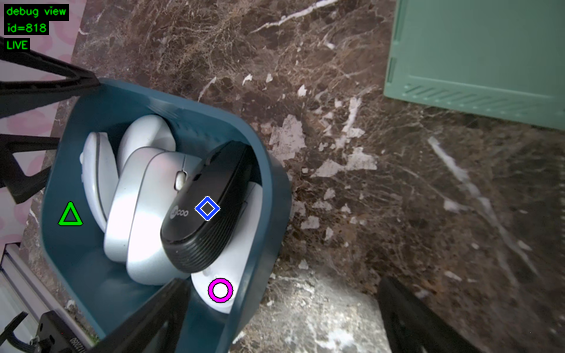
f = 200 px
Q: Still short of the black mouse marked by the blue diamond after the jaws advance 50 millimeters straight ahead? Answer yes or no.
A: no
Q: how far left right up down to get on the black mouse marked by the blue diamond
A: 45 millimeters left and 18 millimeters up
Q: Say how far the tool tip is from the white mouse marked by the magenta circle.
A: 60 millimeters
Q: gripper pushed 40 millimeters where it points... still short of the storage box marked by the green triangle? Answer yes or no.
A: yes
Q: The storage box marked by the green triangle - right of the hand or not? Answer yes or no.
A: no
